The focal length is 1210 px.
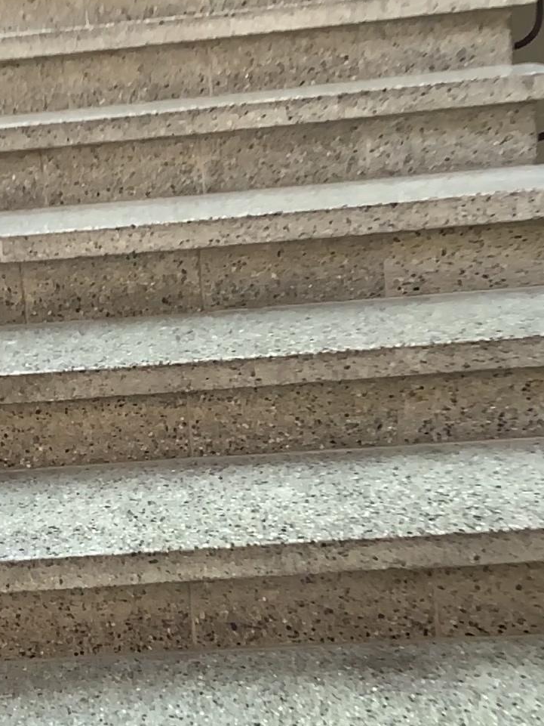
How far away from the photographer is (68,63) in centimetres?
257

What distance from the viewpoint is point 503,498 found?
60.6 inches

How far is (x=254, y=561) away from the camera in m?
1.50

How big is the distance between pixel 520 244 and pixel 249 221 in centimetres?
44

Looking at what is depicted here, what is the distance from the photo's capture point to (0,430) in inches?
70.2

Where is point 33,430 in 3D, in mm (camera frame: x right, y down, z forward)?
(-355, 102, 1783)

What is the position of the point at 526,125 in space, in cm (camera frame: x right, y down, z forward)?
(48, -45, 234)

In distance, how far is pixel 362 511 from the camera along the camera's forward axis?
1539 millimetres

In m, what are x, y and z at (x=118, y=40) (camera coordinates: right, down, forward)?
(-0.32, -0.67, 2.52)

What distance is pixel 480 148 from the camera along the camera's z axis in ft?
7.55

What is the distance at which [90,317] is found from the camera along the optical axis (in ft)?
6.64

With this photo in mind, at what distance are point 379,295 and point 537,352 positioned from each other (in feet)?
1.17

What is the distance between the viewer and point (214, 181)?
2270 mm

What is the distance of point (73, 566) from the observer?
4.99 feet

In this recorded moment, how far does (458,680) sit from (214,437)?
0.53 m

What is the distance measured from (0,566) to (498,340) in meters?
0.76
